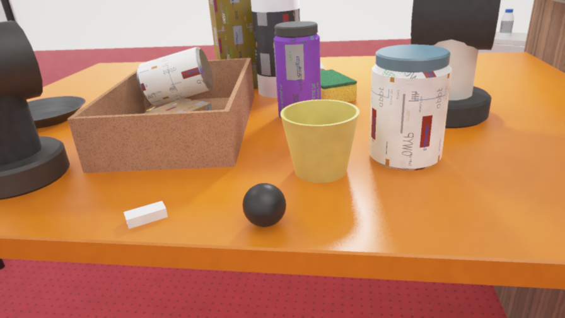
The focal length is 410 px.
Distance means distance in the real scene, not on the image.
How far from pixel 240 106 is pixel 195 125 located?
0.11 m

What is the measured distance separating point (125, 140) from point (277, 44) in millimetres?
258

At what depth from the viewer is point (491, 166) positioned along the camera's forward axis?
1.617ft

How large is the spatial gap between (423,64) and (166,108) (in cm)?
41.1

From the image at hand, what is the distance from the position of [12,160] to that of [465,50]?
60.6 cm

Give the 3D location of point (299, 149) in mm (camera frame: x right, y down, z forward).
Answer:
(19, -10, 465)

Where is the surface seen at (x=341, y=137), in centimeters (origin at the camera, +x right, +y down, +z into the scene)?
(6.4, -2.4, 45.1)

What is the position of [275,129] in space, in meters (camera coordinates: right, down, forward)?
(-0.010, -0.045, 0.641)

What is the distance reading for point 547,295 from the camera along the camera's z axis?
35.03 inches

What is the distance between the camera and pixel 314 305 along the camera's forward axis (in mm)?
1183

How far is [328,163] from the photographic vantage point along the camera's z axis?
0.47 meters

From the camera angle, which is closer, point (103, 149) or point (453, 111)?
point (103, 149)

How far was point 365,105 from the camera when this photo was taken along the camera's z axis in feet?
2.37

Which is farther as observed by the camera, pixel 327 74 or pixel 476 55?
pixel 327 74

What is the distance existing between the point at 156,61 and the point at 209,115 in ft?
0.80

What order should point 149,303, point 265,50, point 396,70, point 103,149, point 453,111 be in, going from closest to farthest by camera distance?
point 396,70 → point 103,149 → point 453,111 → point 265,50 → point 149,303

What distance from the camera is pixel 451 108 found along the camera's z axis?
59.0 centimetres

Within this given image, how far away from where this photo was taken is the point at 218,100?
78.4 centimetres

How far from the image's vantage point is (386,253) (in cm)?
36.2

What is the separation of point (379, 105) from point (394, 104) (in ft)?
0.07

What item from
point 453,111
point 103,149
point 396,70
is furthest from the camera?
point 453,111

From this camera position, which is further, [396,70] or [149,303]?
[149,303]

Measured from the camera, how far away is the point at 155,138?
518mm
